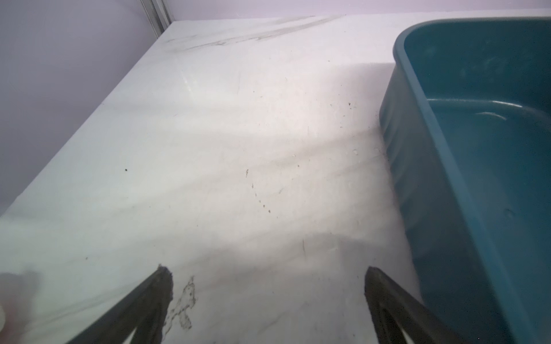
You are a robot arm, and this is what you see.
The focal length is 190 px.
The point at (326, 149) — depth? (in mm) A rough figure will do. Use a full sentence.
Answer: From where the picture was taken, the point at (326, 149) is about 172 millimeters away.
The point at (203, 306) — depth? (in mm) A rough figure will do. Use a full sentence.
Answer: From where the picture was taken, the point at (203, 306) is about 116 millimeters away.
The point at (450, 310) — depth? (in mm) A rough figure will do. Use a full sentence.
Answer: From where the picture was taken, the point at (450, 310) is about 82 millimeters away.
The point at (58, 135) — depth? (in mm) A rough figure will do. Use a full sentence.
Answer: From where the picture was taken, the point at (58, 135) is about 229 millimeters away.
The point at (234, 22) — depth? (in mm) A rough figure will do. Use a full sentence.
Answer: From where the picture was taken, the point at (234, 22) is about 347 millimeters away.
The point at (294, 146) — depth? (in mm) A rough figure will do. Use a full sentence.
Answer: From where the picture was taken, the point at (294, 146) is about 177 millimeters away.
